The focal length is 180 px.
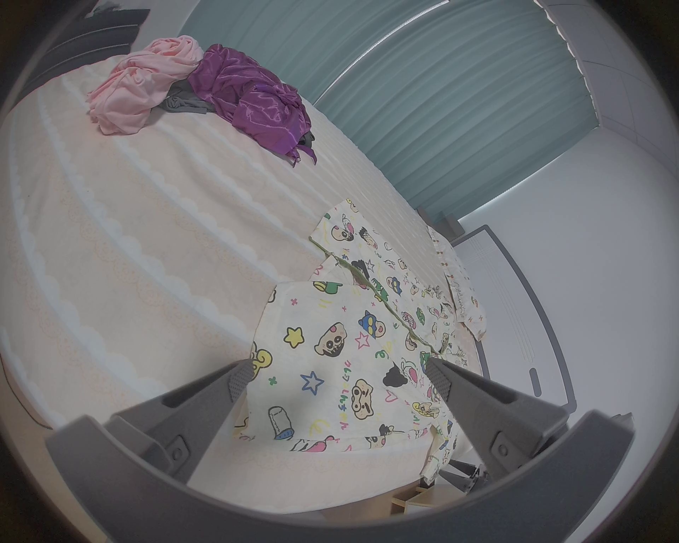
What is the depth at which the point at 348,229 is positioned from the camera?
37.3 centimetres

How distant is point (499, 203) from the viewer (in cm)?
129.6

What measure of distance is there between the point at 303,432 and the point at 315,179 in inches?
17.47

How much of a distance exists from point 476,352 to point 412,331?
0.856 metres

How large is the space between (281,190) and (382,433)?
390 millimetres

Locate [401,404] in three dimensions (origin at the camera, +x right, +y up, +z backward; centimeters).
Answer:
(9.8, -20.4, -23.3)

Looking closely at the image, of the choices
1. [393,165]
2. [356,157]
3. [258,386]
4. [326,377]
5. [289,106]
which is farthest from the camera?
[393,165]

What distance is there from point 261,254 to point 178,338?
0.123m

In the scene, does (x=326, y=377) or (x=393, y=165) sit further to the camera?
(x=393, y=165)

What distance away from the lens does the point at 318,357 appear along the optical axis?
7.36 inches

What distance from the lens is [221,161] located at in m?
0.217

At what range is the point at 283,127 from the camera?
286mm

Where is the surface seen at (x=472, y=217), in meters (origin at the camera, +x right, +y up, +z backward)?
(1.293, 0.523, -1.482)

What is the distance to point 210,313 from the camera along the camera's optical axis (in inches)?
5.30

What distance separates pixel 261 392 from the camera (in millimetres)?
131

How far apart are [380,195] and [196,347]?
2.649ft

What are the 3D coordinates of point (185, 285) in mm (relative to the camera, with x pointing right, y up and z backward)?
(-130, -12, -128)

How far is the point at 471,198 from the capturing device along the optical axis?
1.461m

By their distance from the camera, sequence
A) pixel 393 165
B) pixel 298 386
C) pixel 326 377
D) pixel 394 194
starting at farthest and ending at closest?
pixel 393 165 → pixel 394 194 → pixel 326 377 → pixel 298 386

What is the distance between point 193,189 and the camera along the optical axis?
169 millimetres

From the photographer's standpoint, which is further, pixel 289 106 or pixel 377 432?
pixel 289 106

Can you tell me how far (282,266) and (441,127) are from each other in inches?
65.27

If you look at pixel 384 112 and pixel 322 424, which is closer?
pixel 322 424
